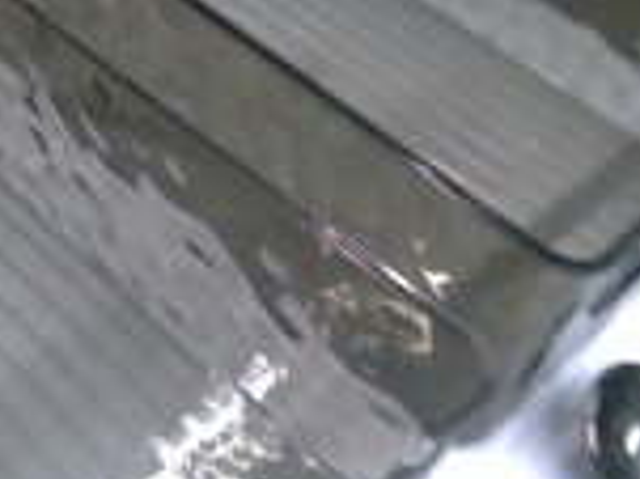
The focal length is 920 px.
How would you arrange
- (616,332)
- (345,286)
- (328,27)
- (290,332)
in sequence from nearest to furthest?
1. (345,286)
2. (290,332)
3. (616,332)
4. (328,27)

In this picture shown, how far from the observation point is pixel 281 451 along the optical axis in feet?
0.768

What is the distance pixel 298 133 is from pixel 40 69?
6.7 centimetres

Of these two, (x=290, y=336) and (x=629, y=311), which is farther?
(x=629, y=311)

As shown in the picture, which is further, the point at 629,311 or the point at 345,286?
the point at 629,311

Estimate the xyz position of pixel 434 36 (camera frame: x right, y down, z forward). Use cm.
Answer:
(4.1, -7.5, 36.4)

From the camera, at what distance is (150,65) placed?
0.818ft

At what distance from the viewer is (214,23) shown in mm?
224

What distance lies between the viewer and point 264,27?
351mm

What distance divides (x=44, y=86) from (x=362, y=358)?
0.350 ft

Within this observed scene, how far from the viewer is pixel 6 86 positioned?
245mm

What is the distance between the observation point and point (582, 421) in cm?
24.3

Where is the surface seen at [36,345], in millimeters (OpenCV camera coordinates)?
(-77, 29, 240)

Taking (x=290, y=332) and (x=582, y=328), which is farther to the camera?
(x=582, y=328)

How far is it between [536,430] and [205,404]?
90 mm

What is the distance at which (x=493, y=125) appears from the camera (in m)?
0.337

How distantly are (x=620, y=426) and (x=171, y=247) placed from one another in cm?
12.0

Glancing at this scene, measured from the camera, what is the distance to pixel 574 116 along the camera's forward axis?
0.348 m

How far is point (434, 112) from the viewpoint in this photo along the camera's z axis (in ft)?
1.103

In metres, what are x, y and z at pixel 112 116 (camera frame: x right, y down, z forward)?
(-0.049, -0.029, 0.215)

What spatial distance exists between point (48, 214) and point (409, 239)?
113mm

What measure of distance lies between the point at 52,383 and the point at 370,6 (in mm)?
207

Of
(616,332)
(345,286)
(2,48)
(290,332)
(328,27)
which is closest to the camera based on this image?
(345,286)
